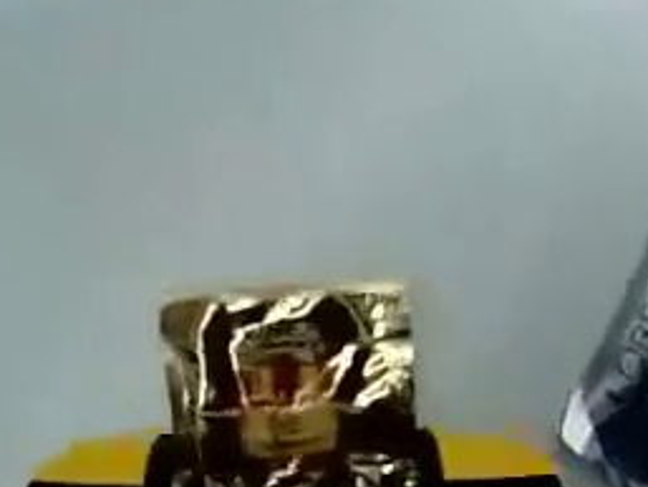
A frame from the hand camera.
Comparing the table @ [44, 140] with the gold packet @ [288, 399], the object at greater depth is the table.
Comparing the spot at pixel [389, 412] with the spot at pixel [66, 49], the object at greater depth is the spot at pixel [66, 49].
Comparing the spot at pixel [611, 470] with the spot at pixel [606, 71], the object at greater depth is the spot at pixel [606, 71].
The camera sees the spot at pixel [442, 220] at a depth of nineteen centimetres.
